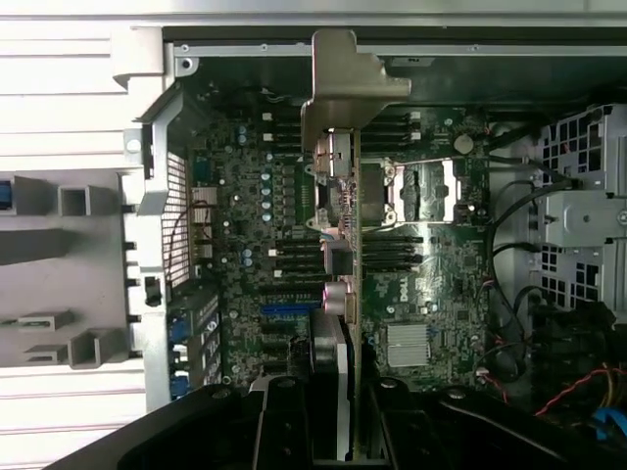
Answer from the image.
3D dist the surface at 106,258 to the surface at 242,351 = 18 cm.
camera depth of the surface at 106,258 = 41 cm.
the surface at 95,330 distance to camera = 41 cm.
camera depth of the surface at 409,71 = 31 cm.
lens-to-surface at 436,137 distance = 40 cm.
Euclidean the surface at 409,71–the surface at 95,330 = 40 cm.
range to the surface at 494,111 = 40 cm.
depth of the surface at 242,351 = 40 cm.
